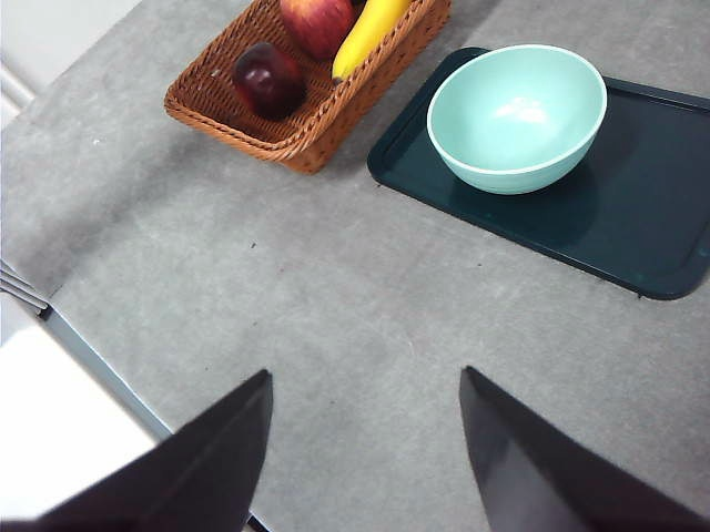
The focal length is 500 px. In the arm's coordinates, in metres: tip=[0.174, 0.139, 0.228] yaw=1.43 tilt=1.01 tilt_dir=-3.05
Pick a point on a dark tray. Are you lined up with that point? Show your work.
Dark tray: pixel (625, 218)
Spot straight below the gripper: (487, 511)
Offset right in the picture ~ 0.117 m
Offset up in the picture ~ 0.176 m
Picture right, in the arm's axes = (cos(yaw), sin(yaw)) = (cos(1.43), sin(1.43)) = (0.140, 0.990)
Picture up, in the arm's axes = (-sin(yaw), cos(yaw)) = (-0.990, 0.140)
Move = offset right * picture right + offset up * picture up = 0.117 * (0.140, 0.990) + 0.176 * (-0.990, 0.140) = (-0.158, 0.140) m
Target = tip + move = (0.174, 0.139) + (-0.158, 0.140) = (0.016, 0.279) m
Length of the move = sqrt((-0.158)**2 + 0.140**2) = 0.211 m
Lined up (within 0.02 m)? 0.211 >= 0.02, so no
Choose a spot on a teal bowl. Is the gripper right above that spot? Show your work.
Teal bowl: pixel (516, 116)
Spot straight below the gripper: (487, 511)
Offset right in the picture ~ 0.064 m
Offset up in the picture ~ 0.282 m
Picture right, in the arm's axes = (cos(yaw), sin(yaw)) = (cos(1.43), sin(1.43)) = (0.140, 0.990)
Picture up, in the arm's axes = (-sin(yaw), cos(yaw)) = (-0.990, 0.140)
Move = offset right * picture right + offset up * picture up = 0.064 * (0.140, 0.990) + 0.282 * (-0.990, 0.140) = (-0.270, 0.103) m
Target = tip + move = (0.174, 0.139) + (-0.270, 0.103) = (-0.096, 0.242) m
Length of the move = sqrt((-0.270)**2 + 0.103**2) = 0.289 m
Lined up (within 0.02 m)? 0.289 >= 0.02, so no
